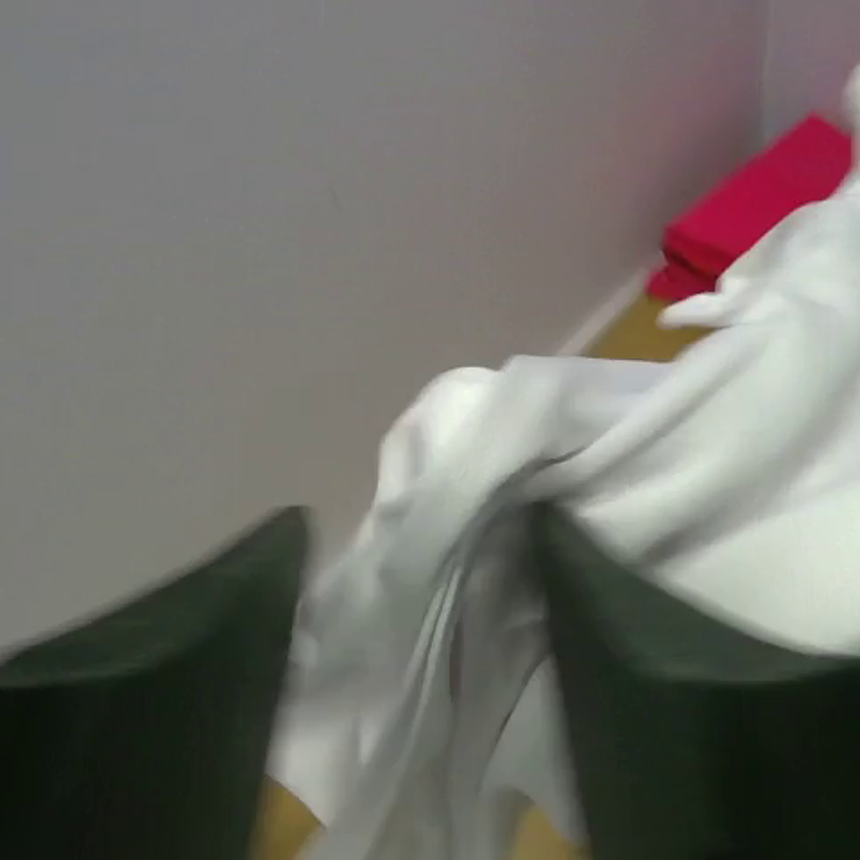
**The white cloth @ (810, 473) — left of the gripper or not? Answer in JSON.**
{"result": false}

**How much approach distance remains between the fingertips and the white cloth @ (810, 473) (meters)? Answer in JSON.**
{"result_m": 0.007}

